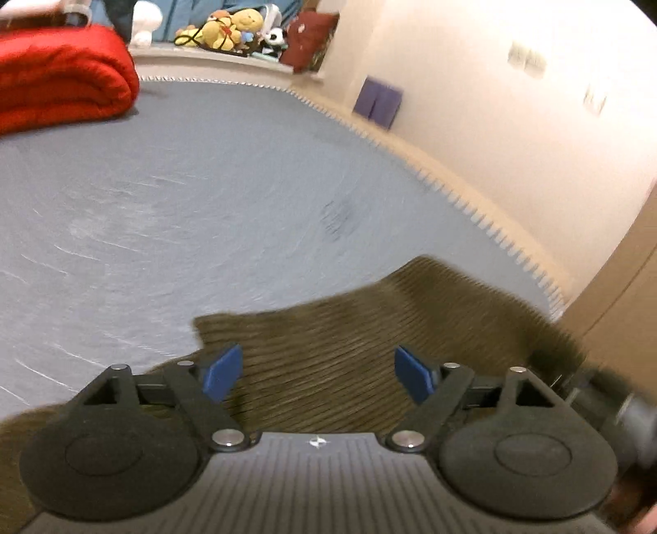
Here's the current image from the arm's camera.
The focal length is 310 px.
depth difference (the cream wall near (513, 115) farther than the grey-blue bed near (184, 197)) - 510 mm
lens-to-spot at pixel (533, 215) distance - 1037 mm
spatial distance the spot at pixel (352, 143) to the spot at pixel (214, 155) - 558 mm
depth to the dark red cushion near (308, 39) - 1217 mm
